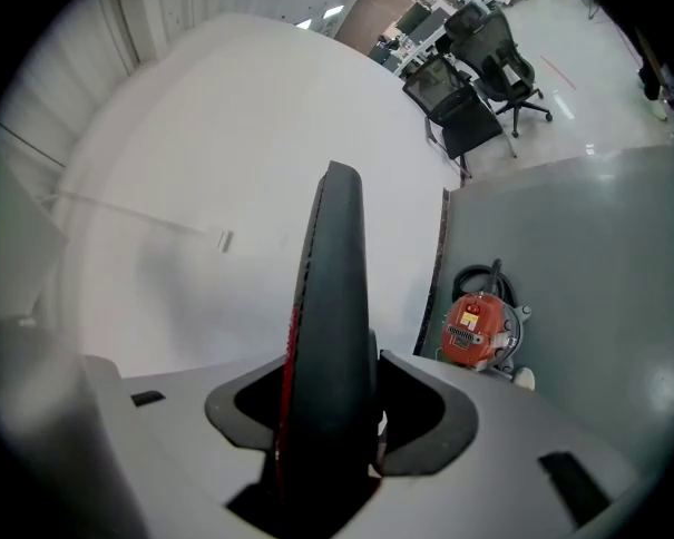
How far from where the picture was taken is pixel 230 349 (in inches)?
24.31

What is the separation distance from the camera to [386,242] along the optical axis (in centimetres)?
92.0

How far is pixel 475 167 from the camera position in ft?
4.116

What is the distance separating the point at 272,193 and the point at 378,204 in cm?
56.0

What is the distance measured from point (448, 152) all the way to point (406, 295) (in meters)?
1.300

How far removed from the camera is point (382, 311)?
0.919 meters

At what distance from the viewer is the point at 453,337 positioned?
0.545 metres

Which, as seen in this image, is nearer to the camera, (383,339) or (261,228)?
(261,228)

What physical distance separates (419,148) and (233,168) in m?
1.278

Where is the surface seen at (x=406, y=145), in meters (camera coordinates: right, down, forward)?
(0.491, -0.903, 1.003)

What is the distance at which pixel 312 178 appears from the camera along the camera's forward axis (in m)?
0.754

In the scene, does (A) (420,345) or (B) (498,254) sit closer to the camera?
(B) (498,254)

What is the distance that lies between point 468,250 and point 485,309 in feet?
2.174

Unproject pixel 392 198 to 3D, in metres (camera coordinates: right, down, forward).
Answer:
(0.333, -0.429, 0.942)

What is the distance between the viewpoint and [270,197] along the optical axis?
0.682m

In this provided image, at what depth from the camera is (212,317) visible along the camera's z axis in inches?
23.37

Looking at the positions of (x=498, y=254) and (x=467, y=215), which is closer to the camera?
(x=498, y=254)

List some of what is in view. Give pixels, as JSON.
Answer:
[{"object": "black floor nozzle", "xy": [331, 321]}]
